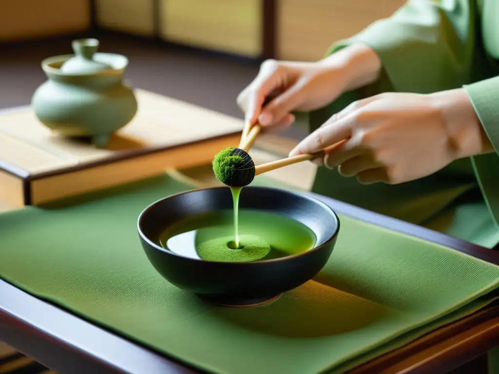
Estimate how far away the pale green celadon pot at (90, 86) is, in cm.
125.0
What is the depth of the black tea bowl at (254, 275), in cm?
84.8
